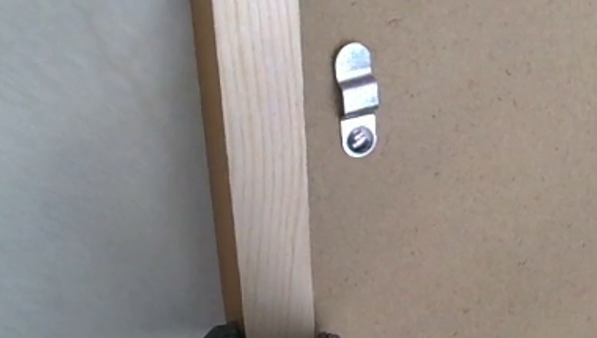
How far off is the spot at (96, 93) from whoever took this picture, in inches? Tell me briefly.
From where the picture was taken, the spot at (96, 93) is about 5 in away.
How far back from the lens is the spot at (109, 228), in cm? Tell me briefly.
The spot at (109, 228) is at a depth of 14 cm.
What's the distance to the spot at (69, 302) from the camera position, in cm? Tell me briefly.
Along the camera's viewing axis, the spot at (69, 302) is 14 cm out.
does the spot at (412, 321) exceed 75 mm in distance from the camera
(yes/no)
Yes.
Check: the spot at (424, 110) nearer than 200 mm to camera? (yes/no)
Yes.
